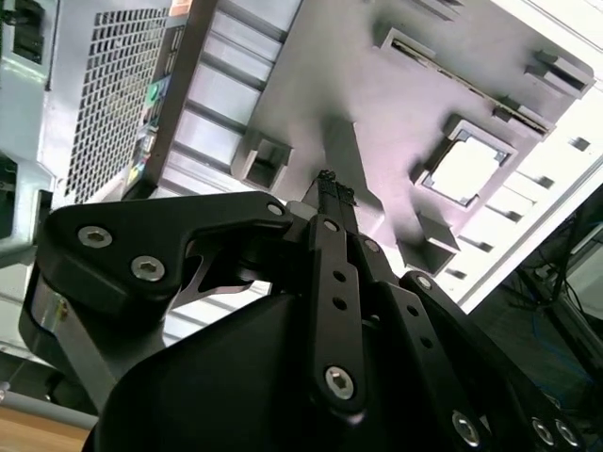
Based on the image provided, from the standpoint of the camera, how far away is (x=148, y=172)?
318mm

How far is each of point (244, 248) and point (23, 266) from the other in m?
0.146

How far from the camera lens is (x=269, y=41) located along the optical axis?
0.278m

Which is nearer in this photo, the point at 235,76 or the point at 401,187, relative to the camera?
the point at 235,76

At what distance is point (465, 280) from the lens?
0.392m

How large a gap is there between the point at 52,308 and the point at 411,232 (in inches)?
12.71

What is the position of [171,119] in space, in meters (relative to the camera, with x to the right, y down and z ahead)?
(-0.101, -0.083, 0.293)

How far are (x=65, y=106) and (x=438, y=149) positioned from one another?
265 mm

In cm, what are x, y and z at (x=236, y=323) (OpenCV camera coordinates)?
(-1.3, 2.0, 7.4)

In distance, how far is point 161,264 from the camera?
2.96 inches

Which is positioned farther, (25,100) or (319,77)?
(319,77)

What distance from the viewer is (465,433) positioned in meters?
0.063

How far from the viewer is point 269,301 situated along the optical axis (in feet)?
0.277

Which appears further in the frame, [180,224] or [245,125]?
[245,125]

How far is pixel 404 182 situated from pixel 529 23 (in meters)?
0.144

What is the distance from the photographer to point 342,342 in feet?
0.237

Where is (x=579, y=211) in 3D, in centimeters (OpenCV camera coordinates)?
(85.8, -3.9, 113.3)

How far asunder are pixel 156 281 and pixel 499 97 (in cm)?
30.3

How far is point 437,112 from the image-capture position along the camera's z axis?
0.295 meters

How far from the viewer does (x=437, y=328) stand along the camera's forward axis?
105 millimetres

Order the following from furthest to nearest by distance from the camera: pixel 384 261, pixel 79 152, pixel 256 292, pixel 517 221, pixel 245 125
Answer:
1. pixel 256 292
2. pixel 517 221
3. pixel 245 125
4. pixel 79 152
5. pixel 384 261

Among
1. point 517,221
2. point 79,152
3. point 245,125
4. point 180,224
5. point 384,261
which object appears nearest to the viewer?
point 180,224

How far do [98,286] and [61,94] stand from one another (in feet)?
0.374
